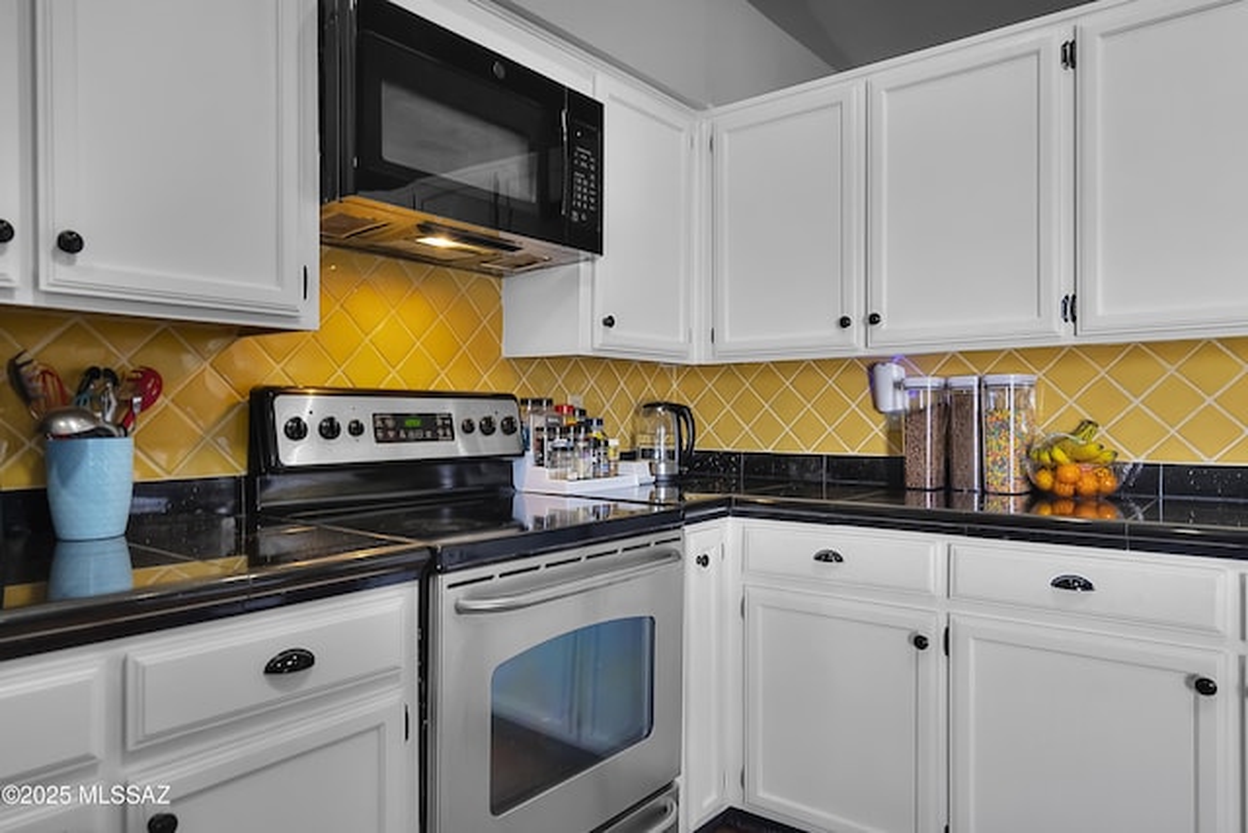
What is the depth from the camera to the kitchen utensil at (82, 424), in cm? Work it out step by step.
Edges: (39, 430), (125, 430)
True size across the line of sight ≈ 14.2 cm
Size in the image = 125 − 39 = 86 px
Focal length ≈ 810 px
Depth = focal length × true size ÷ size in the image = 810 × 14.2 ÷ 86 = 133.7 cm
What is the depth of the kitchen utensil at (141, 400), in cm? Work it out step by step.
Edges: (143, 365), (129, 434)
True size across the line of sight ≈ 13.7 cm
Size in the image = √((143 − 129)² + (434 − 365)²) = 70 px
Depth = focal length × true size ÷ size in the image = 810 × 13.7 ÷ 70 = 158.5 cm
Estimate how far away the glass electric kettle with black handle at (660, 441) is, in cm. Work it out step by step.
Edges: (664, 400), (664, 482)
True size across the line of sight ≈ 27.3 cm
Size in the image = 482 − 400 = 82 px
Depth = focal length × true size ÷ size in the image = 810 × 27.3 ÷ 82 = 269.7 cm
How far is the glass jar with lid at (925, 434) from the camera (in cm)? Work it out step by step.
Edges: (925, 376), (925, 491)
True size across the line of sight ≈ 33.5 cm
Size in the image = 491 − 376 = 115 px
Depth = focal length × true size ÷ size in the image = 810 × 33.5 ÷ 115 = 236.0 cm
